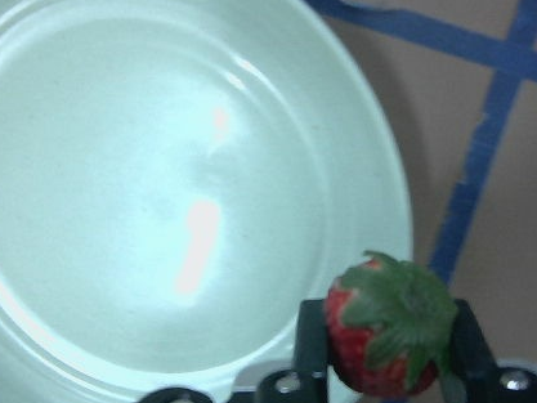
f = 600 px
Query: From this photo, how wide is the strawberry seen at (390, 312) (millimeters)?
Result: Roughly 28 mm
